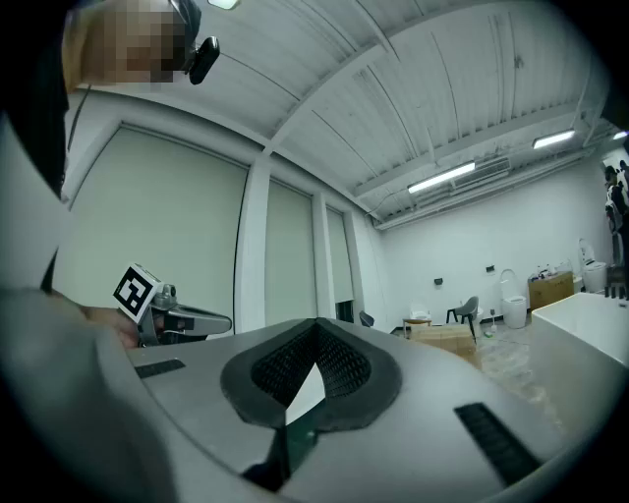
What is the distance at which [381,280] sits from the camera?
10.189 feet

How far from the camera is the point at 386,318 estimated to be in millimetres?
2874

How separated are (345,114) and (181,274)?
2.320 metres

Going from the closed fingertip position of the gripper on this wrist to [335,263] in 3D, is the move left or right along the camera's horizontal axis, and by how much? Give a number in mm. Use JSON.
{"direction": "right", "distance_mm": 357}

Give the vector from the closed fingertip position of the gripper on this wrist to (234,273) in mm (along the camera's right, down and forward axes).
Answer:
(-749, 185, 1193)

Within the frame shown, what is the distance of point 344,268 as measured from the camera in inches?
99.76

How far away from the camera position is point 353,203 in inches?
120.46

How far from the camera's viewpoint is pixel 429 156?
5.672ft

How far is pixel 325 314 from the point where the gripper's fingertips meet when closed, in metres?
1.865

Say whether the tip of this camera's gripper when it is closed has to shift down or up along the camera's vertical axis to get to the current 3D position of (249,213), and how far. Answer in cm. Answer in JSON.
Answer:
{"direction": "up", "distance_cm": 39.0}

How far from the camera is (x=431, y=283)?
2791 mm

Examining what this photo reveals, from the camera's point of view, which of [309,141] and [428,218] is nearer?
[309,141]

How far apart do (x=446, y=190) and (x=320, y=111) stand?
9.839ft

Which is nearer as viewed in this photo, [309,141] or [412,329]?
[412,329]

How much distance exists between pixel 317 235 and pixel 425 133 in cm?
196.0

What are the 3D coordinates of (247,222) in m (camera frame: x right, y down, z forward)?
(-0.627, -0.244, 1.311)

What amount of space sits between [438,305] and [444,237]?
1.519m

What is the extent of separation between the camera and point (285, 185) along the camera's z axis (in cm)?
203.1

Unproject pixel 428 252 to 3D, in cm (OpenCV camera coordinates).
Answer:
(266.3, 10.3, 294.4)

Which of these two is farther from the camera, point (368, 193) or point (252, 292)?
point (368, 193)

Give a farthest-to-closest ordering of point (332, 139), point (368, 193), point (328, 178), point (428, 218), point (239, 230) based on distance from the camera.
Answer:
point (428, 218) > point (368, 193) > point (328, 178) > point (332, 139) > point (239, 230)

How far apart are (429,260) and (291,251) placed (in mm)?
3144

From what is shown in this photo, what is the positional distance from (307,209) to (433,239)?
9.777ft

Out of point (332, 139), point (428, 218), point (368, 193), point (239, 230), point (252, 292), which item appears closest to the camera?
point (252, 292)

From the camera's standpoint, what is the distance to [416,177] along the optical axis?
2.335 meters

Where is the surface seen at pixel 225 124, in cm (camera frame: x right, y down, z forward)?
(-93.4, -131.4, 115.2)

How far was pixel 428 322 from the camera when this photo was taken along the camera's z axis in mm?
1418
